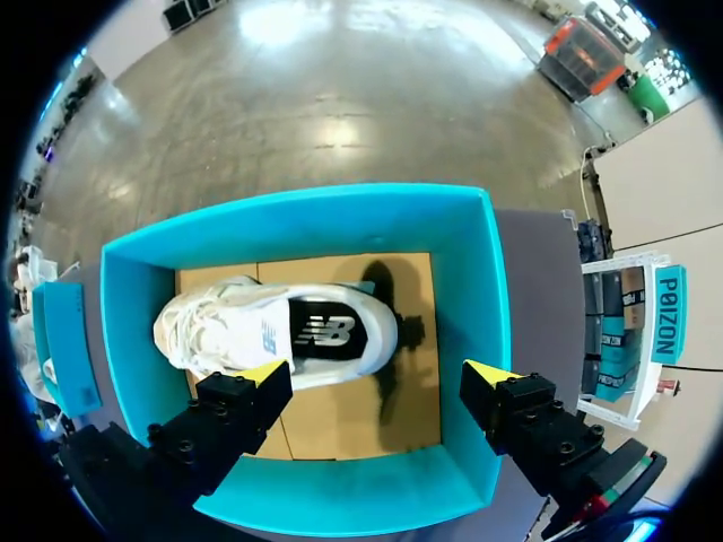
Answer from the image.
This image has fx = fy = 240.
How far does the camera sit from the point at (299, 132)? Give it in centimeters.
111.2 cm
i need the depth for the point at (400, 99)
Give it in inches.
47.7 in
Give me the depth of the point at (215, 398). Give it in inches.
2.5 in
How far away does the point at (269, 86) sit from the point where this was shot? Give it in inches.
44.7 in
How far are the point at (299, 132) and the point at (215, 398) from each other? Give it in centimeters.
141.2 cm
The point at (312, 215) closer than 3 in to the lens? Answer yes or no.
No
